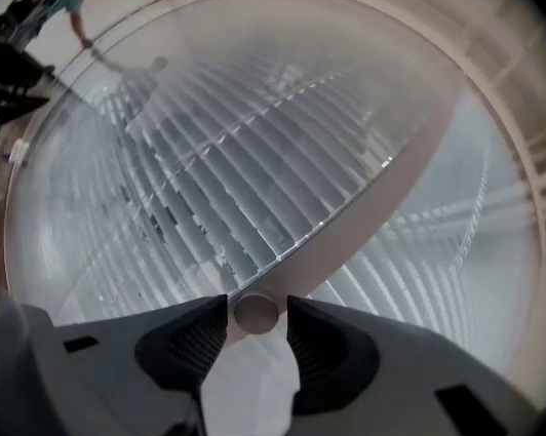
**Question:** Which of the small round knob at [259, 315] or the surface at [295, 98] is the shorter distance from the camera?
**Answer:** the small round knob at [259, 315]

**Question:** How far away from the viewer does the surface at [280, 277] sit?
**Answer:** roughly 10.6 cm

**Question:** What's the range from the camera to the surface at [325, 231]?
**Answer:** roughly 11.3 cm

